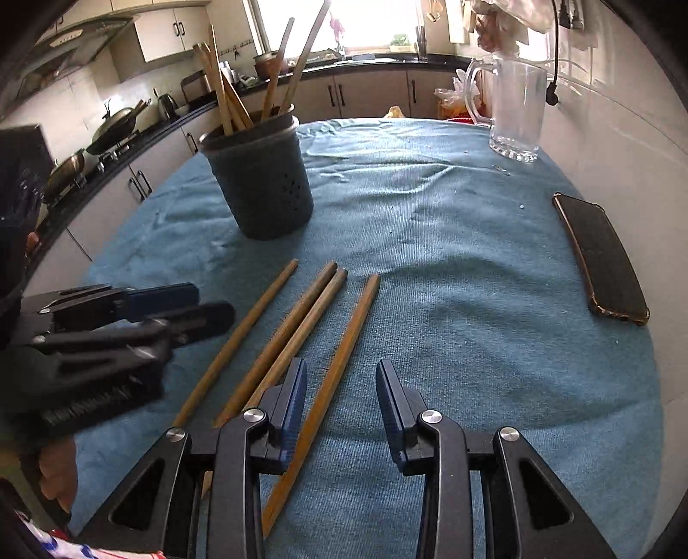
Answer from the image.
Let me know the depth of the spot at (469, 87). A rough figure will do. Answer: 10 inches
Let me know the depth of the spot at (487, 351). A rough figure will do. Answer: 5 inches
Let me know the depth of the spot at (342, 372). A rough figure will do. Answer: 6 inches
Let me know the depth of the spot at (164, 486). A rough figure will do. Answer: 2 inches
